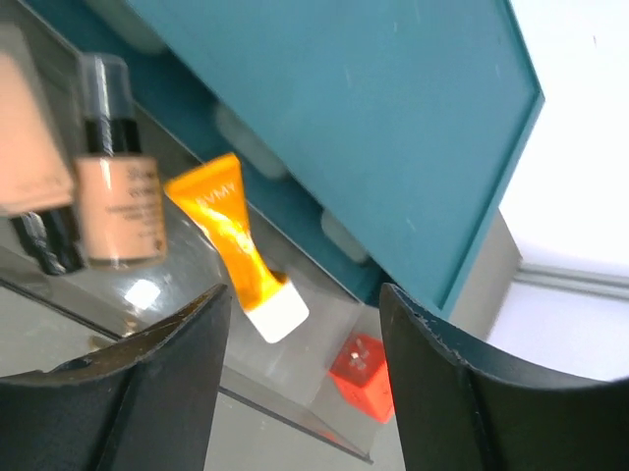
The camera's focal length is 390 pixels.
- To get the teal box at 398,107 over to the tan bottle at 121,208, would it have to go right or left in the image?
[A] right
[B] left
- [B]
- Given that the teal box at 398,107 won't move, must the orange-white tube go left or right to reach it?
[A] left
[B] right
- [B]
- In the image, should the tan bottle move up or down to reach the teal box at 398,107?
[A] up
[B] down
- [A]
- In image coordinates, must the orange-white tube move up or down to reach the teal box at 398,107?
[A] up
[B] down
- [A]
